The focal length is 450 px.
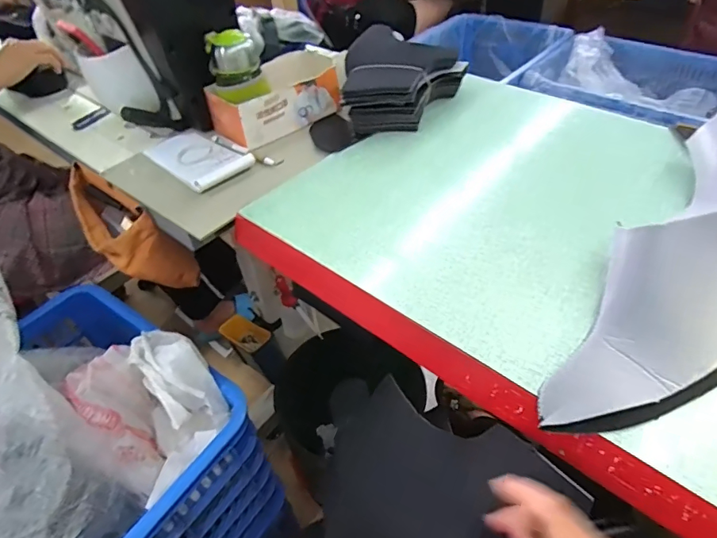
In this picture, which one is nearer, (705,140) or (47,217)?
(705,140)

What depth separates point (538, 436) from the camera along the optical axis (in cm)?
38.0

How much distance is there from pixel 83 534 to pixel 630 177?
731 mm

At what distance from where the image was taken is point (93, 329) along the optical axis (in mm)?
784

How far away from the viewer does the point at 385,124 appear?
666 mm

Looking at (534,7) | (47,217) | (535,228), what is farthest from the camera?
(534,7)

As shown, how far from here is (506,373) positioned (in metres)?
0.391

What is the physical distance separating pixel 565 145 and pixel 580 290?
0.893 feet

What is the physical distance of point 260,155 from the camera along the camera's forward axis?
0.639m

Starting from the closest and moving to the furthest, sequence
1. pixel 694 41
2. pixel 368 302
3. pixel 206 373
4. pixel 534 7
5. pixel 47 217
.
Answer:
pixel 368 302
pixel 206 373
pixel 47 217
pixel 694 41
pixel 534 7

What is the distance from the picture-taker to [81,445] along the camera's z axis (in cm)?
48.9

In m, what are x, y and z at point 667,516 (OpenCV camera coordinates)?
(0.224, 0.180, 0.329)

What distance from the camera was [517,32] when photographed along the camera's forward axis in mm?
1437

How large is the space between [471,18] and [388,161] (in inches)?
46.31

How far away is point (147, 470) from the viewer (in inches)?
21.34

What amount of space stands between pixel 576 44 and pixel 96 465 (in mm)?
1359

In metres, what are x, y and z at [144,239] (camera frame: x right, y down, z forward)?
(-0.296, -0.041, 0.628)

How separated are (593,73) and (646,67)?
0.678ft

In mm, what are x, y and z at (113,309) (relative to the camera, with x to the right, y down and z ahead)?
(-435, 73, 807)

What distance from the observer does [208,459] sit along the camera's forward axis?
1.760 feet

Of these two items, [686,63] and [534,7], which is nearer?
[686,63]

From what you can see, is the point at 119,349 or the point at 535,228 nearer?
the point at 535,228

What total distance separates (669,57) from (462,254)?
3.917 feet
